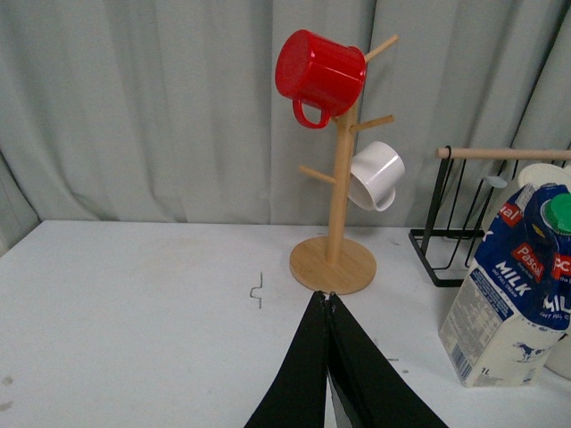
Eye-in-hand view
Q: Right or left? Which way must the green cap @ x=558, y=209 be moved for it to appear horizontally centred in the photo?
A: left
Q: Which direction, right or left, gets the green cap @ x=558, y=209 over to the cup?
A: left
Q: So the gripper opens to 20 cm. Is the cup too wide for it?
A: no
